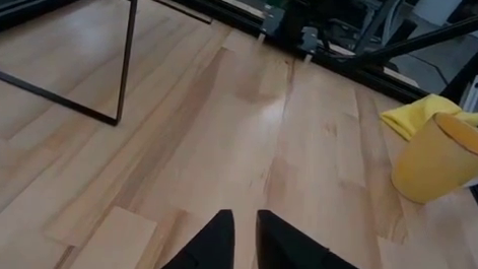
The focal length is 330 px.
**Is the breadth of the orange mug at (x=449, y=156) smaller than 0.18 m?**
Yes.

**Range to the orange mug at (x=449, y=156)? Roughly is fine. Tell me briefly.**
Estimated at 0.39 m.

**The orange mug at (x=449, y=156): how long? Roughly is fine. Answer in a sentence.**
It comes to about 0.12 m.

